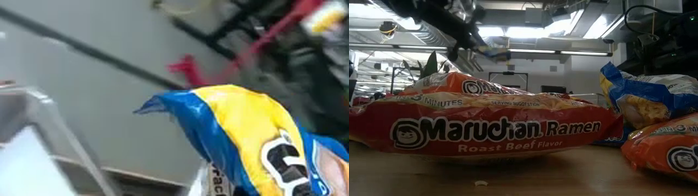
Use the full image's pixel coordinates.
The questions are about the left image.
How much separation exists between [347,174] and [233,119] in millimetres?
54

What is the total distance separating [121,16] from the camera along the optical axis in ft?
8.059

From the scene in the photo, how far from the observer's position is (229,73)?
312.4 cm

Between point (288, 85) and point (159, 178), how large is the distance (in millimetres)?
3059

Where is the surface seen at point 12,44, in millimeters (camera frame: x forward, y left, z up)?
(1731, 606, 199)

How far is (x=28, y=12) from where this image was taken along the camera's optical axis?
6.277 feet

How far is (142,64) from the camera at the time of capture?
92.15 inches

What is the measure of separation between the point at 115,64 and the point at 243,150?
6.878 feet

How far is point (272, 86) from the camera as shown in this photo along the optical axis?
3.432 m

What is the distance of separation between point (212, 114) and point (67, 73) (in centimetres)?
182.7

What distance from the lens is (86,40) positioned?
2.097 m

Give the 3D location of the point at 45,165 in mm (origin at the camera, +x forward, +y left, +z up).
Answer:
(306, 88, -48)

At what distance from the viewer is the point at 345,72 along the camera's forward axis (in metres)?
2.110

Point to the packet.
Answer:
[259, 170]

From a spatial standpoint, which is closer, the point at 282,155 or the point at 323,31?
the point at 282,155

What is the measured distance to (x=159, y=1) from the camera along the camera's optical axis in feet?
9.541
